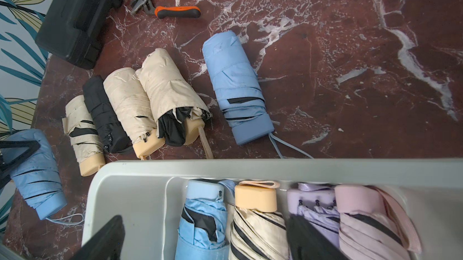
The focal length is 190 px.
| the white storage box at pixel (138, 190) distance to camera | 22.1 centimetres |
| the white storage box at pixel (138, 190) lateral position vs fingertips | 8.3 centimetres left |
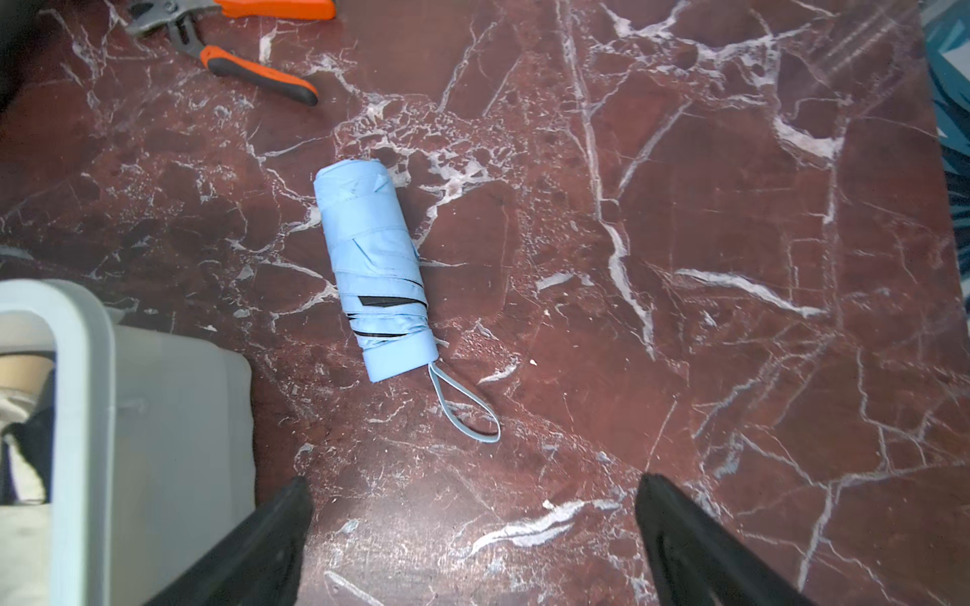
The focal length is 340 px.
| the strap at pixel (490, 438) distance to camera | 26.6 centimetres |
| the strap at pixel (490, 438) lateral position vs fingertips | 0.9 centimetres right |
